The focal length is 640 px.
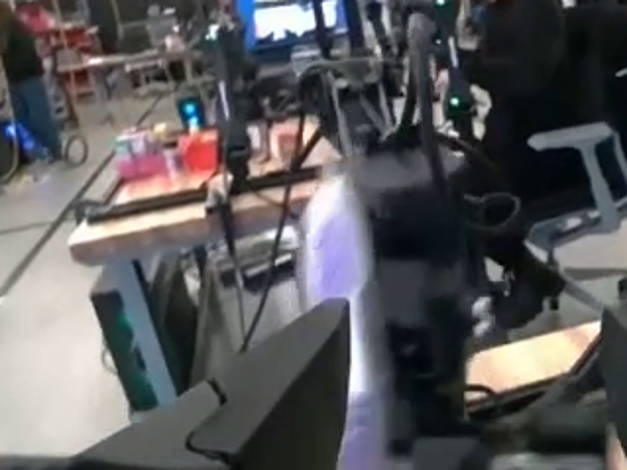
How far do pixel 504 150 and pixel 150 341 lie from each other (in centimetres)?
119.8

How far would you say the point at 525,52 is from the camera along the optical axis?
71.52 inches

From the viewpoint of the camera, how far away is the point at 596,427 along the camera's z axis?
26.5 centimetres

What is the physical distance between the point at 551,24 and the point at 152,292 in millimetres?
1377

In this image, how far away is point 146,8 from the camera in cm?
557.0

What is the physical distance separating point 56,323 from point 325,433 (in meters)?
3.40

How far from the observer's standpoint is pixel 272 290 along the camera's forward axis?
249.3cm

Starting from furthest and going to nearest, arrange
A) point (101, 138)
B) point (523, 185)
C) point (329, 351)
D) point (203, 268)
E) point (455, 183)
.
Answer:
point (101, 138) → point (203, 268) → point (523, 185) → point (455, 183) → point (329, 351)

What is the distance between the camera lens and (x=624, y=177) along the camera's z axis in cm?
197.1

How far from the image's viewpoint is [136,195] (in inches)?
71.15

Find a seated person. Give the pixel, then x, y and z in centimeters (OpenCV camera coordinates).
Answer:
(525, 32), at (63.1, -60.4, 181.4)

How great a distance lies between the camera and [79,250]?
5.187 feet

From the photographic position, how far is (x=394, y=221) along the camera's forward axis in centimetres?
30.5

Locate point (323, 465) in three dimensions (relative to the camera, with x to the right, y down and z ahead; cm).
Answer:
(0.2, 3.2, 8.8)

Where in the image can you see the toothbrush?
[360,404]

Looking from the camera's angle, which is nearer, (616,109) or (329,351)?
(329,351)

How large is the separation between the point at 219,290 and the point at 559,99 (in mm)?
1529

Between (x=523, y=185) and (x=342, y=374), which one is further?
(x=523, y=185)

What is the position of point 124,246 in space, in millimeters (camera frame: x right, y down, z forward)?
(-433, 27, 1588)
